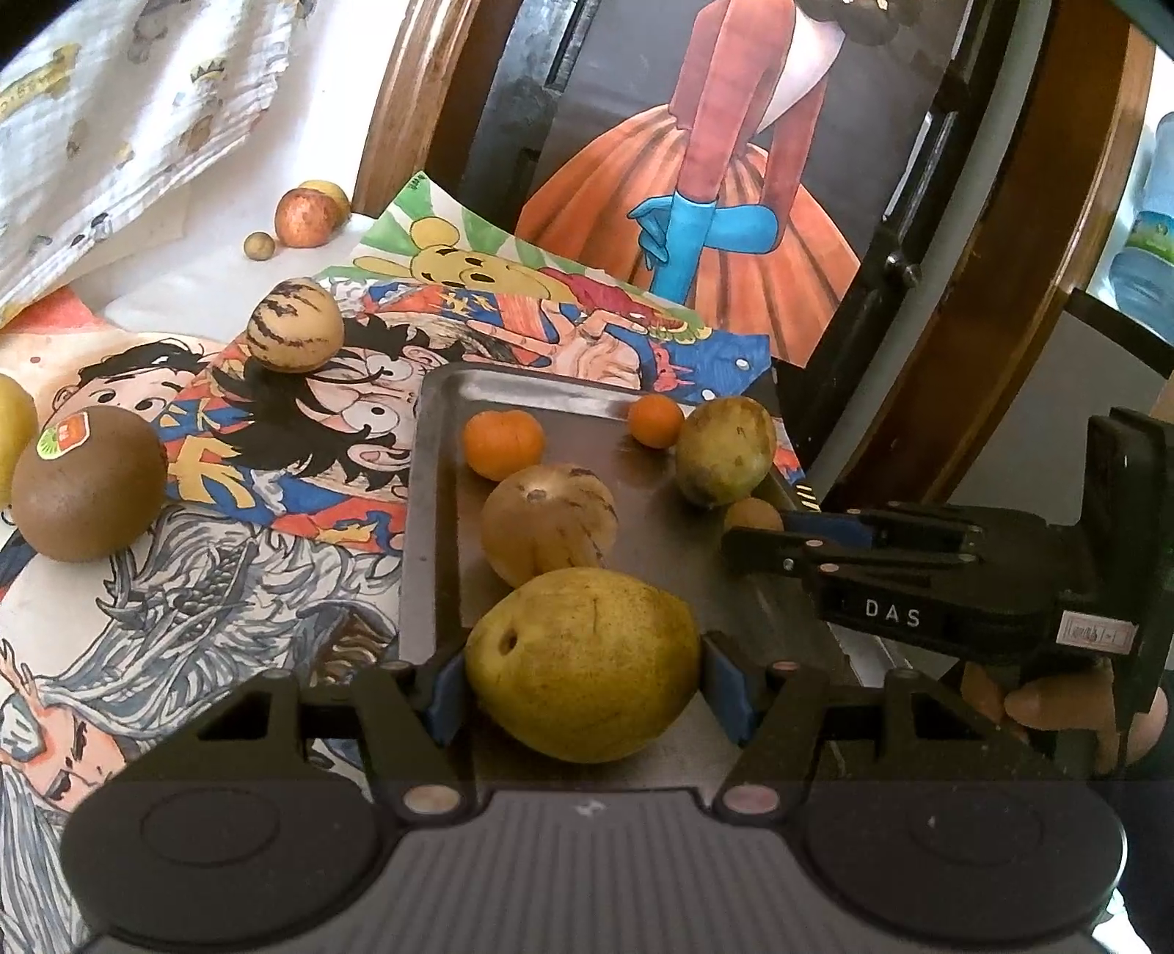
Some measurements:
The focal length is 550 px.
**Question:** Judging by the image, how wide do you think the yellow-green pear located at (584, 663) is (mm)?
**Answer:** Around 55 millimeters, I'd say.

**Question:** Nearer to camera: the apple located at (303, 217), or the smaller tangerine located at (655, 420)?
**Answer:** Pretty sure it's the smaller tangerine.

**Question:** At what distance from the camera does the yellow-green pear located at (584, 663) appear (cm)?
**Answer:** The camera is 12 centimeters from the yellow-green pear located at (584, 663).

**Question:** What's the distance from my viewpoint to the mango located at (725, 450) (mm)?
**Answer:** The camera is 257 millimeters from the mango located at (725, 450).

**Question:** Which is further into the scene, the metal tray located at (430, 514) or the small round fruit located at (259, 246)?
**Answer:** The small round fruit is further.

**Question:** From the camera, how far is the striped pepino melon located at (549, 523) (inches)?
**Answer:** That's 7 inches.

